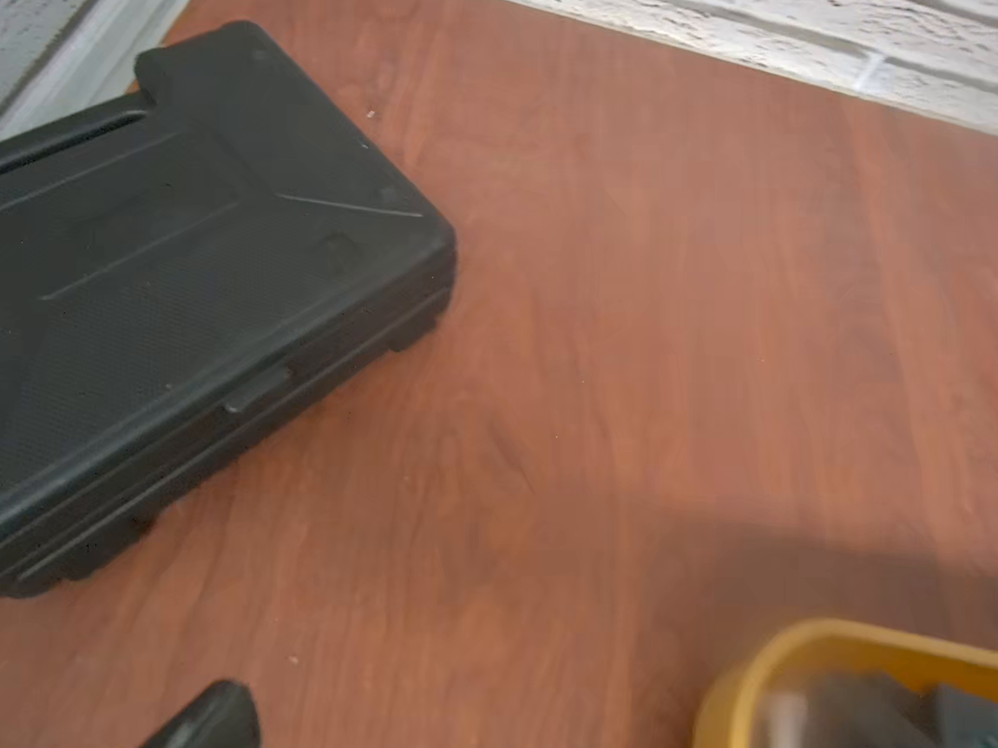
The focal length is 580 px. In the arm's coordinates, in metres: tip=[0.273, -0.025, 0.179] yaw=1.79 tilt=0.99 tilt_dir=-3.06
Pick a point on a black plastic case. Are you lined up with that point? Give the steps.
Black plastic case: at (65, 313)
Going straight down, the gripper lands at: (453, 704)
Gap right in the picture ≈ -0.169 m
Gap up in the picture ≈ 0.132 m
Picture right, in the arm's axes = (cos(yaw), sin(yaw)) = (cos(1.79), sin(1.79)) = (-0.217, 0.976)
Picture up, in the arm's axes = (-sin(yaw), cos(yaw)) = (-0.976, -0.217)
Move = gap right × picture right + gap up × picture up = -0.169 × (-0.217, 0.976) + 0.132 × (-0.976, -0.217) = (-0.092, -0.194) m
New position = tip + move = (0.273, -0.025) + (-0.092, -0.194) = (0.181, -0.219) m
Distance to move = √((-0.092)² + (-0.194)²) = 0.215 m
Lined up (within 0.02 m)? 0.215 ≥ 0.02, so no
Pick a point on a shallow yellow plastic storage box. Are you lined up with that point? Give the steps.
Shallow yellow plastic storage box: at (817, 646)
Going straight down, the gripper lands at: (453, 704)
Gap right in the picture ≈ 0.133 m
Gap up in the picture ≈ 0.018 m
Picture right, in the arm's axes = (cos(yaw), sin(yaw)) = (cos(1.79), sin(1.79)) = (-0.217, 0.976)
Picture up, in the arm's axes = (-sin(yaw), cos(yaw)) = (-0.976, -0.217)
Move = gap right × picture right + gap up × picture up = 0.133 × (-0.217, 0.976) + 0.018 × (-0.976, -0.217) = (-0.046, 0.126) m
New position = tip + move = (0.273, -0.025) + (-0.046, 0.126) = (0.227, 0.101) m
Distance to move = √((-0.046)² + 0.126²) = 0.134 m
Lined up (within 0.02 m)? 0.134 ≥ 0.02, so no
